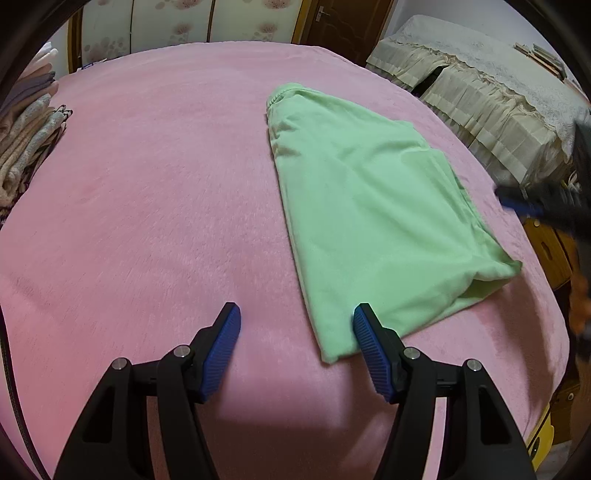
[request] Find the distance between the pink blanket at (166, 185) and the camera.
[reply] 15.2 cm
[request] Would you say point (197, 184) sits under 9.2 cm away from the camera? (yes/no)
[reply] No
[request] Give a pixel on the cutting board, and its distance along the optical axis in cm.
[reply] The camera can't see the cutting board from here.
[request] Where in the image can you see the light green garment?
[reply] (362, 207)
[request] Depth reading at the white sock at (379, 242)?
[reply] This image doesn't seem to have a white sock in it.
